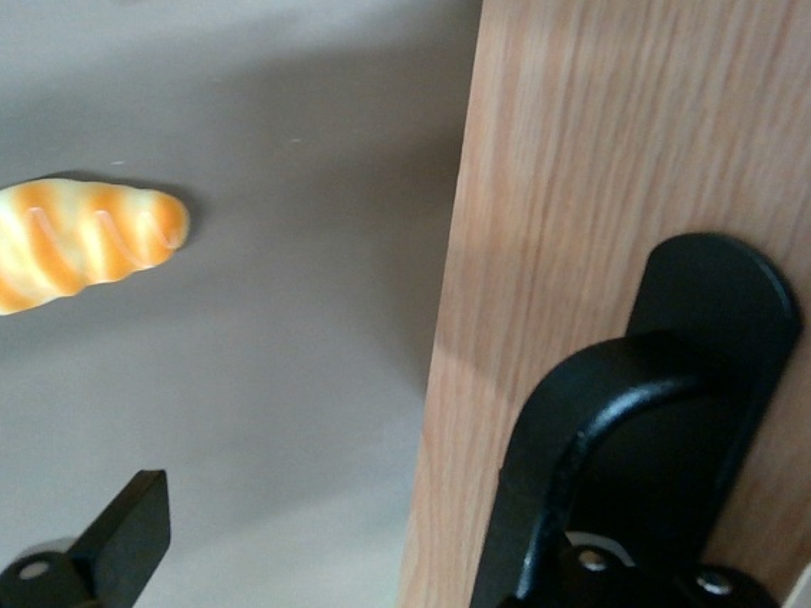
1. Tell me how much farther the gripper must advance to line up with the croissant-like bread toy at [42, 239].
4.5 in.
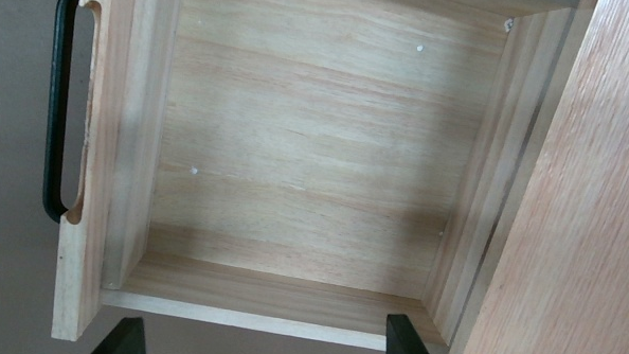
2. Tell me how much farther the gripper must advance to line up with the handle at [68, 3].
4.8 in.
